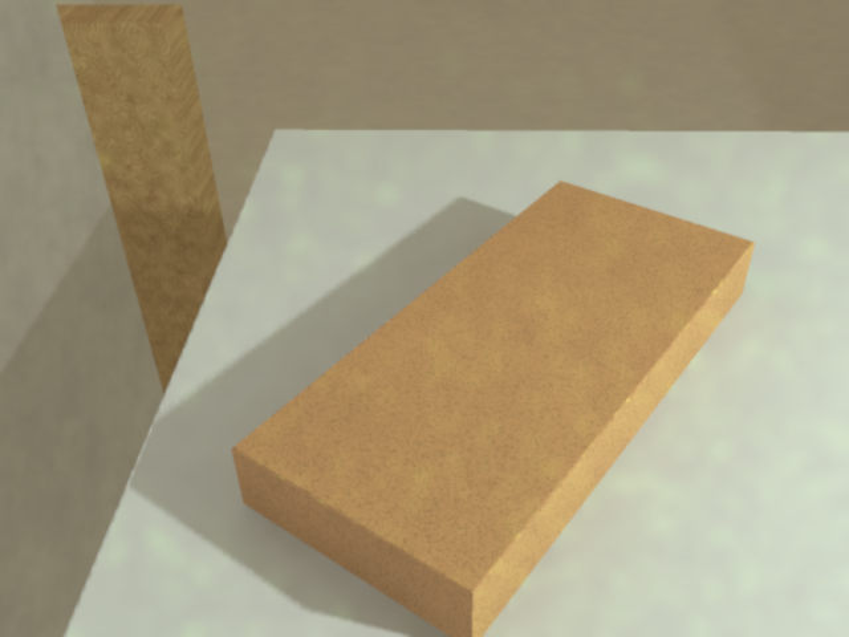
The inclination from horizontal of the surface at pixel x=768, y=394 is 0°.
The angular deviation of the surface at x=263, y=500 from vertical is 0°.
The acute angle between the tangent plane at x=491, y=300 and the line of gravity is 90°.
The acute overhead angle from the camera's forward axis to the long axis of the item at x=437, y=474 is 38°.
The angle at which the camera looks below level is 38°.
